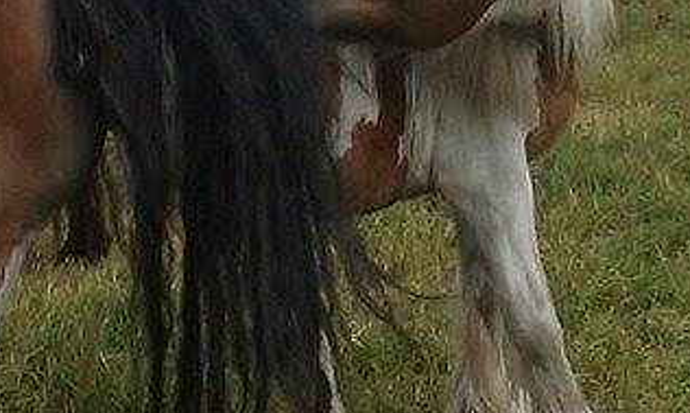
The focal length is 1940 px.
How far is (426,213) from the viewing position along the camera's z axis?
688 cm

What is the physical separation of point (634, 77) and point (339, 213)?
5895 millimetres

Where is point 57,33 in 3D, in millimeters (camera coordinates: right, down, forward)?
(-569, -343, 3831)

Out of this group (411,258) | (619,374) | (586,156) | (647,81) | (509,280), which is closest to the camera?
(509,280)

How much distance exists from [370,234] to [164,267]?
272cm

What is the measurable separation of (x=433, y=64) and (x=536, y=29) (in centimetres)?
23

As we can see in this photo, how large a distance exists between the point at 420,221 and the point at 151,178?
3.03m

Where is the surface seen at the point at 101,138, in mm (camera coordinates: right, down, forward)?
(-496, -138, 3935)

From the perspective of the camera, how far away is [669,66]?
9.70m

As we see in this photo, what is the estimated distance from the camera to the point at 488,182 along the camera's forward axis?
4.38 m

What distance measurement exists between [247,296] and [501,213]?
840 millimetres

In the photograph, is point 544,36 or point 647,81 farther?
point 647,81

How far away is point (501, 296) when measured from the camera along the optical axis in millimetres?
4472

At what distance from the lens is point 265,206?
3735 millimetres

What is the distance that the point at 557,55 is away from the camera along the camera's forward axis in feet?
14.0

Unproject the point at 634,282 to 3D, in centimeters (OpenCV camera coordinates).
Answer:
(89, 24, 602)

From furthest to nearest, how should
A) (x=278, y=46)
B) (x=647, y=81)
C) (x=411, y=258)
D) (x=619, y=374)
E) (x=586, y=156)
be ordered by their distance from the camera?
(x=647, y=81), (x=586, y=156), (x=411, y=258), (x=619, y=374), (x=278, y=46)

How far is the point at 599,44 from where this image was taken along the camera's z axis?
430 centimetres

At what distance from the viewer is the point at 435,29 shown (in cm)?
400

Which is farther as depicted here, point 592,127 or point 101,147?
point 592,127

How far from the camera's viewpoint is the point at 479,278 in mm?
4926

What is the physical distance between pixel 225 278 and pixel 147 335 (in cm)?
23

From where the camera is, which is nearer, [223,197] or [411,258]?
[223,197]
